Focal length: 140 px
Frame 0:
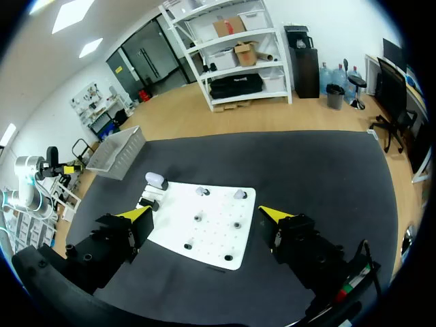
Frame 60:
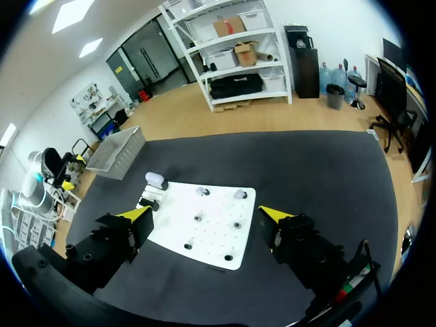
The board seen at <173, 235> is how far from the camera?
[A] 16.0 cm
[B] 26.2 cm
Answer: [B] 26.2 cm
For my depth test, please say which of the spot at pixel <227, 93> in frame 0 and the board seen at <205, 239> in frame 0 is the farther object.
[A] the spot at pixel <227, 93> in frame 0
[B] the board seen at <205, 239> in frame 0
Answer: [A] the spot at pixel <227, 93> in frame 0
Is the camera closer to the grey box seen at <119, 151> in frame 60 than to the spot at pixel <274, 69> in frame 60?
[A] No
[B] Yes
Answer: [B] Yes
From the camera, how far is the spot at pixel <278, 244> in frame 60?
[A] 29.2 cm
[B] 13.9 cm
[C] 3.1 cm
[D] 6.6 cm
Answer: [D] 6.6 cm
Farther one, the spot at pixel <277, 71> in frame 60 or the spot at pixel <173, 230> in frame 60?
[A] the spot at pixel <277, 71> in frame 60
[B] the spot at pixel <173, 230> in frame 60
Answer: [A] the spot at pixel <277, 71> in frame 60
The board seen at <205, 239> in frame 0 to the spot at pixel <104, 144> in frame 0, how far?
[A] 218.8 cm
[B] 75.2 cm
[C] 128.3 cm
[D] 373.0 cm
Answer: [B] 75.2 cm
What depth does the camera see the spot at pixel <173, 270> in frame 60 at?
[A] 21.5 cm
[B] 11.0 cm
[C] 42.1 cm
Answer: [A] 21.5 cm
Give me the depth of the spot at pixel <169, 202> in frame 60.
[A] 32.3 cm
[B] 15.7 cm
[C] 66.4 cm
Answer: [A] 32.3 cm
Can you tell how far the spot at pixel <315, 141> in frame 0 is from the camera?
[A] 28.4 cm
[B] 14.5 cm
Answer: [A] 28.4 cm
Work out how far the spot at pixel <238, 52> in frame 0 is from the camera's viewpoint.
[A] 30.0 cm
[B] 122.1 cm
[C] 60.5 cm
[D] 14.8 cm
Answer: [B] 122.1 cm
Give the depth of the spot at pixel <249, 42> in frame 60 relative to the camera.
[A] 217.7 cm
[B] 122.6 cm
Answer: [B] 122.6 cm
